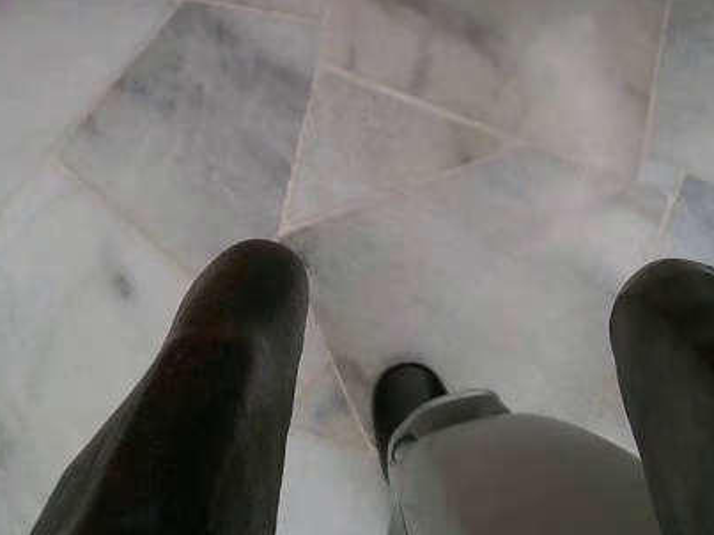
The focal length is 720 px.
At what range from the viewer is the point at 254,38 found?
0.689m

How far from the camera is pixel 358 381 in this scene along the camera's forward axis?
0.646 metres

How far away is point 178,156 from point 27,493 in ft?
1.071

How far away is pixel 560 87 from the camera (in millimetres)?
669

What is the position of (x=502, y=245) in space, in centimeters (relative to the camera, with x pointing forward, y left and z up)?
(65.4, -13.3, 2.0)

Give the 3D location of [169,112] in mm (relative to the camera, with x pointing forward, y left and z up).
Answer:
(685, 174, 144)

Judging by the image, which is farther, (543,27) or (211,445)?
(543,27)

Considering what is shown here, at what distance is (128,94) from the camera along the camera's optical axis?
0.689m

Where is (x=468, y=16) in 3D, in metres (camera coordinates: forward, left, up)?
(0.682, -0.106, 0.239)

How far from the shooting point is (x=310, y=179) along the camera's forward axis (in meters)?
0.670

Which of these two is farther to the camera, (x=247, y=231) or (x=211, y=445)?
(x=247, y=231)

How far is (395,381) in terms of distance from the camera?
62.5 centimetres

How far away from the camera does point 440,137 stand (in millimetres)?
669

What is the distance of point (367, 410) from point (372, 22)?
0.362m

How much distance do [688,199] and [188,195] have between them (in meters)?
0.462

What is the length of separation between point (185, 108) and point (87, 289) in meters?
0.188

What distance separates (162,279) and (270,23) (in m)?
0.260

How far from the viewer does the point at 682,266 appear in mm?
95

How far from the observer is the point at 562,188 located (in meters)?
0.658

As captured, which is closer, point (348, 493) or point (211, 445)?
point (211, 445)

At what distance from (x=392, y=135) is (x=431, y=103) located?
0.157ft
